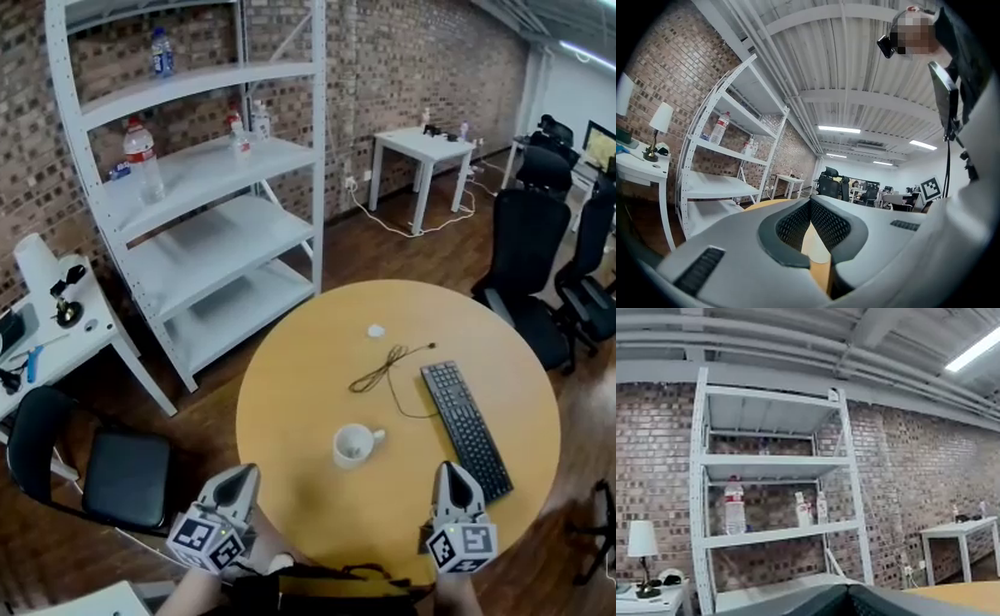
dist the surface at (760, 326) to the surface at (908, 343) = 1.6 m
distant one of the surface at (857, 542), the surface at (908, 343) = the surface at (908, 343)
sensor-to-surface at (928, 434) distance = 2.6 m
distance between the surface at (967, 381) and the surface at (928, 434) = 1.1 m
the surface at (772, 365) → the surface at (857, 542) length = 1.9 m
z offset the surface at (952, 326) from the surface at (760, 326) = 0.3 m
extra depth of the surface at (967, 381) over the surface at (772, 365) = 0.4 m
